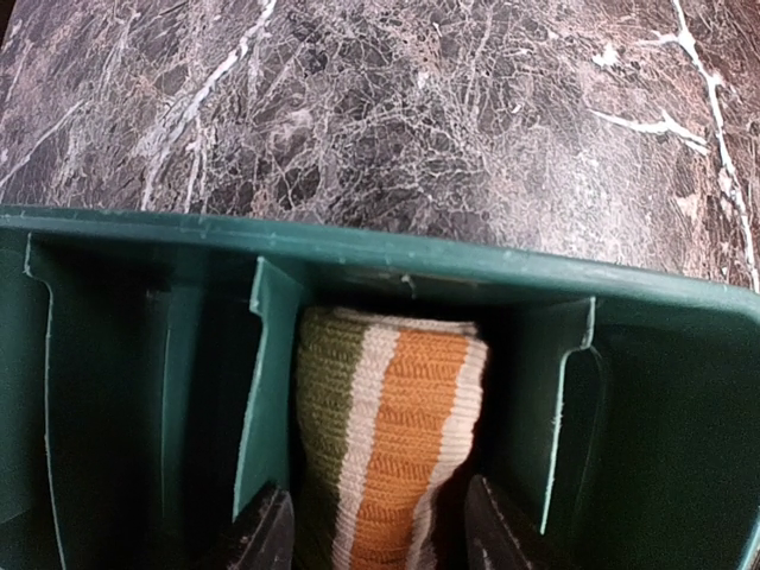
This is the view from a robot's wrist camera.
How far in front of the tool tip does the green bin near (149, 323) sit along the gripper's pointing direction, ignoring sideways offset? about 2.0 inches
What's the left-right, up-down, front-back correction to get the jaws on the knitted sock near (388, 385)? right: 0.1 inches, up: 1.4 inches and forward: 0.2 inches
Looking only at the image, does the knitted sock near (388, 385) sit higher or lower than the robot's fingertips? higher
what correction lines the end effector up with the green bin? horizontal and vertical left: 3.2 inches and up: 0.9 inches
